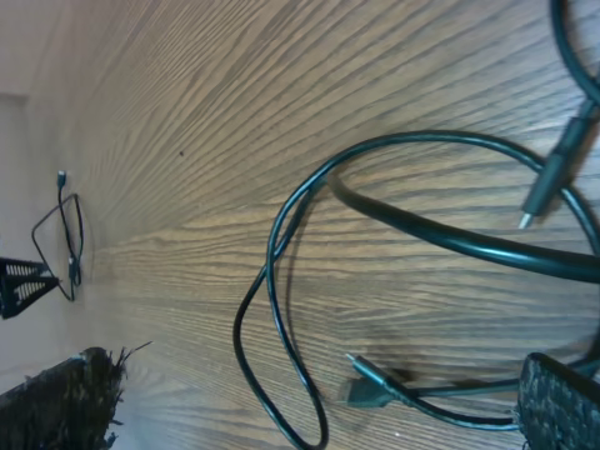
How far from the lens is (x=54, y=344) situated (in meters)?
0.98

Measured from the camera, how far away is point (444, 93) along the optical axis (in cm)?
17.2

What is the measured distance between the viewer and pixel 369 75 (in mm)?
203

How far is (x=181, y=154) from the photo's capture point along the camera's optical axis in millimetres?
377

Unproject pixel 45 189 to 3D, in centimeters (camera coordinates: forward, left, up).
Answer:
(90.6, 54.9, 7.7)

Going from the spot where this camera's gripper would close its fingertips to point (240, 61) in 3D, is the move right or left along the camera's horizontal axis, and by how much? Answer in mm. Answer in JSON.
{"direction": "left", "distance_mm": 47}

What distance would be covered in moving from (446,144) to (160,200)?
1.068 feet

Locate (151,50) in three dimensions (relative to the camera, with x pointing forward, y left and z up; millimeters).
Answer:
(402, 144, 170)

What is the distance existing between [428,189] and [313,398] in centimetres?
15.9

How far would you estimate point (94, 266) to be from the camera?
668 mm

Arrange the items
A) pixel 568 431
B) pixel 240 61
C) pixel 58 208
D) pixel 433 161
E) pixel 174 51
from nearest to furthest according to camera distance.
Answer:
1. pixel 568 431
2. pixel 433 161
3. pixel 240 61
4. pixel 174 51
5. pixel 58 208

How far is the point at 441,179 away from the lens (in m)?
0.18

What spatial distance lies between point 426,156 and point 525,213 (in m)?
0.05

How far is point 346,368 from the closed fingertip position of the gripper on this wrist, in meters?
0.16

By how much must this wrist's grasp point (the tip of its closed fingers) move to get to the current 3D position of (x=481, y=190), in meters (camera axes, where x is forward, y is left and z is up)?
(0.070, -0.070, 0.049)

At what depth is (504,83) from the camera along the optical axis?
15.2 centimetres

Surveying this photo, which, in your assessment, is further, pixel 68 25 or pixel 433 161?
pixel 68 25

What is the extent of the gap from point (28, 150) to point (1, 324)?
400 millimetres

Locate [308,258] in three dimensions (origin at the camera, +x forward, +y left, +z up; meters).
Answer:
(0.256, -0.006, -0.021)

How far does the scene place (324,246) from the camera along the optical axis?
24.3 centimetres

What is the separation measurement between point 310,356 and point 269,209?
0.10m

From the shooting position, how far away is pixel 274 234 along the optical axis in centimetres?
24.5

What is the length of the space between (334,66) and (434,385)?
17.3cm

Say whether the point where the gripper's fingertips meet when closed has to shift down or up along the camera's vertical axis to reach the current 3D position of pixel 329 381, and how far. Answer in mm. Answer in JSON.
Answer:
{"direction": "down", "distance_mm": 64}

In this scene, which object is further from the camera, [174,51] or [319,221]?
[174,51]

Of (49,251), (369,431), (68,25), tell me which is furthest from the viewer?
(49,251)

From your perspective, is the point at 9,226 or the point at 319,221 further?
the point at 9,226
